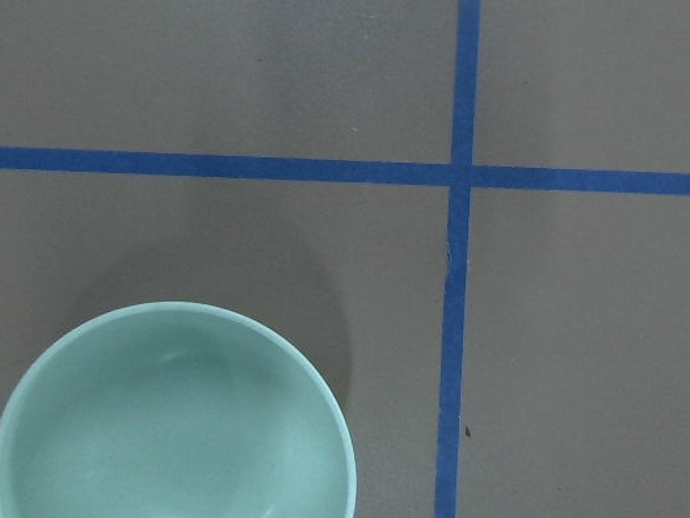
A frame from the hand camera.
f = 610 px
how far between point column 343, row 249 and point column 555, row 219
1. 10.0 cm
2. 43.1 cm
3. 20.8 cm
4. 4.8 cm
1. 10.0 cm
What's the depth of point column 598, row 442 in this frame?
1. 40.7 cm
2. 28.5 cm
2. 28.5 cm
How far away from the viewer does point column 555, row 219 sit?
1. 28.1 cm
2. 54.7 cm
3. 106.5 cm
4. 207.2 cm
1. 28.1 cm
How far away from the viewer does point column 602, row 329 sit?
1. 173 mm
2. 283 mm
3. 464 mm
2. 283 mm
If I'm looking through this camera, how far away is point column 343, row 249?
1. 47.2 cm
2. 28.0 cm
2. 28.0 cm
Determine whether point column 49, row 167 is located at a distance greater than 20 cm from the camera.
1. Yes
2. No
1. Yes
